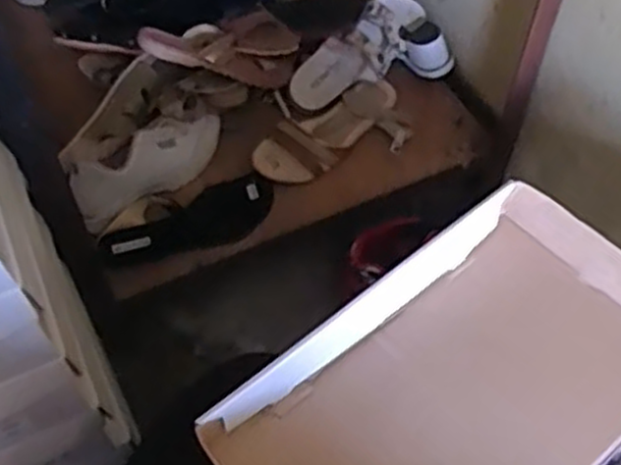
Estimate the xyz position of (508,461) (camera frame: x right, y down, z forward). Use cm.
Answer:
(12.2, 14.2, 49.6)

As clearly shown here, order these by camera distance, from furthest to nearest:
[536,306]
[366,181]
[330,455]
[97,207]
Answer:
[366,181] > [97,207] > [536,306] > [330,455]

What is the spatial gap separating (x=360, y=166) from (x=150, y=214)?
0.29 m

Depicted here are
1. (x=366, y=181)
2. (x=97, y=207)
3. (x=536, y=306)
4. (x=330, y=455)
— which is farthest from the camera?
(x=366, y=181)

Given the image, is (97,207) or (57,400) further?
(97,207)

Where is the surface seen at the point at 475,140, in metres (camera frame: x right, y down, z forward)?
(0.231, -0.130, 1.117)

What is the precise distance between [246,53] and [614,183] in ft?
1.65

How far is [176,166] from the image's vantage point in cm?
103.0

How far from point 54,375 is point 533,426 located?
32.1 cm

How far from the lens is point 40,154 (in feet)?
2.25

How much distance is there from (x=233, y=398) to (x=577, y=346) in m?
0.24

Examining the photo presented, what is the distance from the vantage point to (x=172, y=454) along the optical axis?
59.5cm

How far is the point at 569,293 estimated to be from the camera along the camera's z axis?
564 millimetres

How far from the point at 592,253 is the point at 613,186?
40.4cm

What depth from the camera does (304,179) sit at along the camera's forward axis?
1.06 metres

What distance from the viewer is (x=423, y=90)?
114.8 centimetres

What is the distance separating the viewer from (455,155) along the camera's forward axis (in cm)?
109.8

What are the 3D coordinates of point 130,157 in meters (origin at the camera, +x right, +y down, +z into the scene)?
(-0.228, -0.095, 0.969)

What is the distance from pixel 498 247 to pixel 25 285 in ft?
1.09

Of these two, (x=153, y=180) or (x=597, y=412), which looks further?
(x=153, y=180)

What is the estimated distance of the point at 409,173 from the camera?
1.09 meters

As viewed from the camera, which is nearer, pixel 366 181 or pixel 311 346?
pixel 311 346

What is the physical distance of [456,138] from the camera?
1113mm
